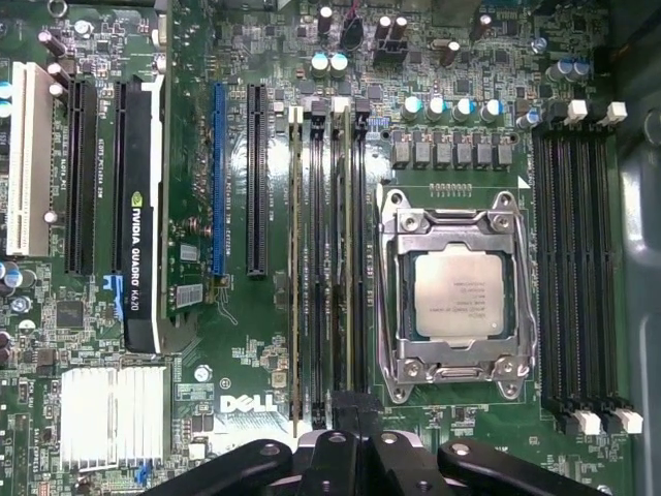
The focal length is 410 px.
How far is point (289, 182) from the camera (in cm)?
19.9
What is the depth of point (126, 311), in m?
0.124
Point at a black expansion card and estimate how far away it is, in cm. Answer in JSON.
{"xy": [143, 217], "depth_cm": 12.5}
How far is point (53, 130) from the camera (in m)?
0.192
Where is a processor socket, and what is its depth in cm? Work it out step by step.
Pixel: (460, 295)
Opposite edges: (376, 294), (529, 290)
Size in pixels = √((529 - 376)² + (294 - 290)²) = 153 px
Actual size ≈ 7.6 cm
Depth = focal length × actual size / size in pixels = 410 × 7.6 / 153 = 20.4 cm
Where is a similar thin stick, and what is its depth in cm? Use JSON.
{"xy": [297, 259], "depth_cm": 19.5}
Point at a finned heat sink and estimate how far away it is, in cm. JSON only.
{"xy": [112, 414], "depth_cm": 17.8}
